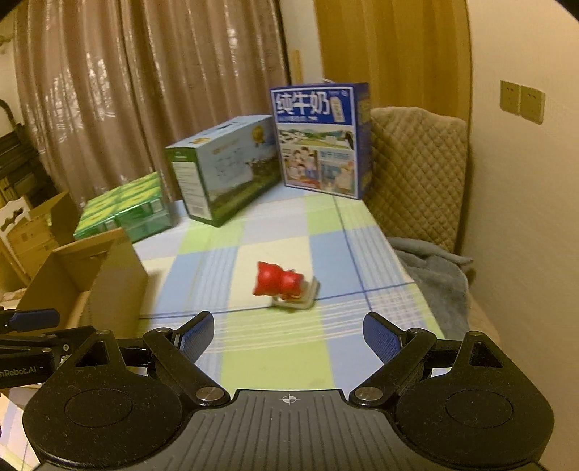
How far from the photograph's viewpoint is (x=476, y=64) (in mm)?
543

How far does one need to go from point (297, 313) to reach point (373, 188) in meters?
0.476

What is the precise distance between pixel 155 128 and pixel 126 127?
0.785ft

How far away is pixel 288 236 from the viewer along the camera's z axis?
1.860 ft

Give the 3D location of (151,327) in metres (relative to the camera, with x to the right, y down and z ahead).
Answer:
(-0.240, 0.133, 0.411)

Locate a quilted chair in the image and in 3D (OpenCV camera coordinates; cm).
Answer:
(416, 174), at (37.9, -22.8, 72.4)

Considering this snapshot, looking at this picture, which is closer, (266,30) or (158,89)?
(266,30)

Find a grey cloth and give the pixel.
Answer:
(434,275)

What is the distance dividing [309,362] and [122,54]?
1729 mm

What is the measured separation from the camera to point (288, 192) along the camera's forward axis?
721mm

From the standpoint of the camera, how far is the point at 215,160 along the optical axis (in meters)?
0.562

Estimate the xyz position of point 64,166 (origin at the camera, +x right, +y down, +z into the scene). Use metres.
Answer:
(-1.574, -0.591, 1.328)

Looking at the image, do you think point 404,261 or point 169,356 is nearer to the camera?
point 169,356

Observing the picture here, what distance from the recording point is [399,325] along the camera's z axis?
358 mm

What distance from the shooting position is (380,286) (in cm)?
42.4

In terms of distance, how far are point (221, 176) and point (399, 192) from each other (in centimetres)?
51.0

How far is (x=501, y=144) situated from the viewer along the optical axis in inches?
22.74

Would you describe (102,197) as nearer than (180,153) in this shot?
No

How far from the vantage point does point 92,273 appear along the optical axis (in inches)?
18.54
